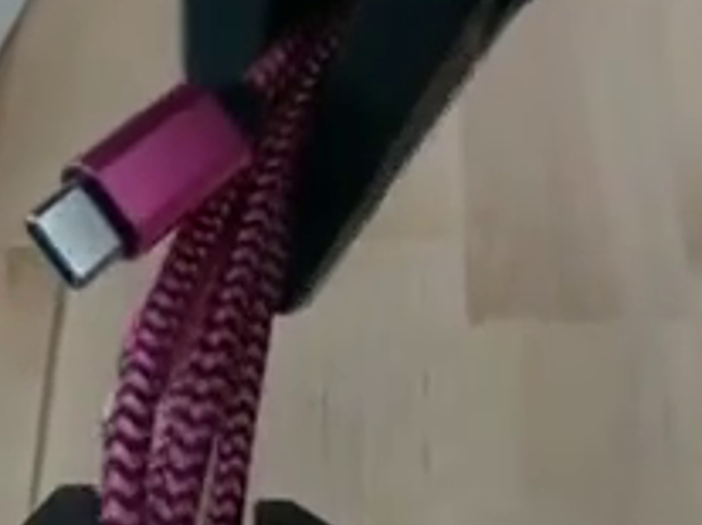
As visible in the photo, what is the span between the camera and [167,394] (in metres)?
0.104

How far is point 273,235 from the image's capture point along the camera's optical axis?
4.74 inches

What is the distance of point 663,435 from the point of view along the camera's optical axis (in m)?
0.231

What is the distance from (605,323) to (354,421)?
5.5 cm

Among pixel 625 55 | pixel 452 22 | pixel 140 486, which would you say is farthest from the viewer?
pixel 625 55

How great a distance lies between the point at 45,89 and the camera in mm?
280

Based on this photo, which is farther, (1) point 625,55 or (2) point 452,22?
(1) point 625,55

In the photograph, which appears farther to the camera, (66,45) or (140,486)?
(66,45)

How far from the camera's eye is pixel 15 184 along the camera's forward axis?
0.871 ft

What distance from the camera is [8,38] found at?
0.949ft

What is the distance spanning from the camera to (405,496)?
225 millimetres

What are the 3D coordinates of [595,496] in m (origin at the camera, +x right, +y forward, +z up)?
(0.046, 0.225, -0.046)

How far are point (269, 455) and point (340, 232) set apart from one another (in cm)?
10.9

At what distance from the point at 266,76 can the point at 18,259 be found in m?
0.148

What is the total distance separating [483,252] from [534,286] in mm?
13

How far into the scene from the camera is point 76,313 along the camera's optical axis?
247mm

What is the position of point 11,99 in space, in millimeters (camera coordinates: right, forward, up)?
(-88, 279, 43)

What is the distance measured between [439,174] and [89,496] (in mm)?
173

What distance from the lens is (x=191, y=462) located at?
0.101m

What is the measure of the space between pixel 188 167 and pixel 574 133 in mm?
172

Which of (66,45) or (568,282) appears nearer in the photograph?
(568,282)

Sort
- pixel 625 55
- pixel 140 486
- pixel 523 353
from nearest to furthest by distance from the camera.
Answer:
pixel 140 486, pixel 523 353, pixel 625 55

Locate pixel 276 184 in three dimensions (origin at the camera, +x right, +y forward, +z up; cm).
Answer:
(-0.9, 12.2, 0.8)
